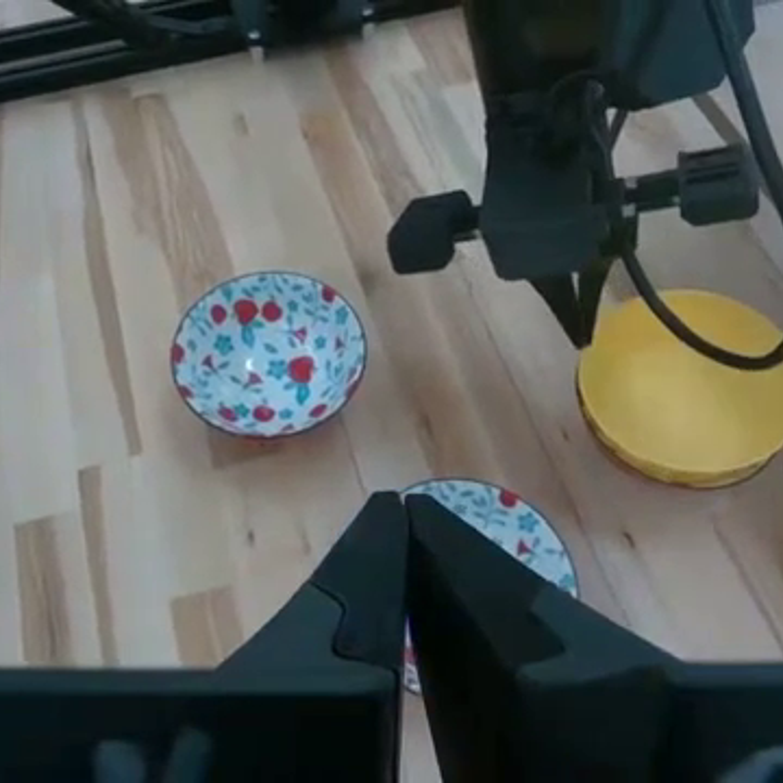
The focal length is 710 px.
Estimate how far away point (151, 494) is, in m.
0.453
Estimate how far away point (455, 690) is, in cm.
7.6
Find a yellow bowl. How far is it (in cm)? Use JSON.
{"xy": [694, 420], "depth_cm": 43.2}
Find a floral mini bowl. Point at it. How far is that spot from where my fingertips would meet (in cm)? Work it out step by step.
Where the fingertips would meet: at (401, 515), depth ≈ 10.9 cm
Floral mini bowl: at (270, 333), depth ≈ 48.7 cm
Forward = object depth − fingertip depth = 48.7 − 10.9 = 37.8 cm
Right of the fingertips ≈ -5.4 cm
Down from the fingertips ≈ -6.1 cm
Total distance = √(forward² + right² + down²) = √(37.8² + (-5.4)² + (-6.1)²) = 38.7 cm
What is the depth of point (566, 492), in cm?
44.7
